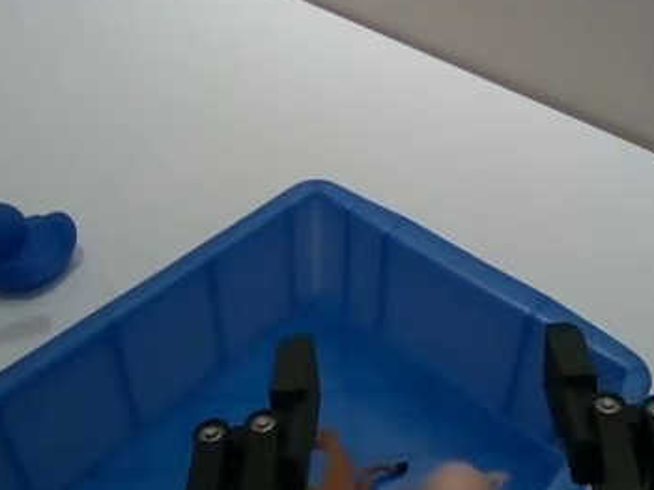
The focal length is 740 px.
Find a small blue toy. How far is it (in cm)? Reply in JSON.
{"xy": [21, 251], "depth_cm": 36.2}
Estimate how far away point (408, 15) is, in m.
0.615
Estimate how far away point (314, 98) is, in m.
0.538
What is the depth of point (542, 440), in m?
0.319
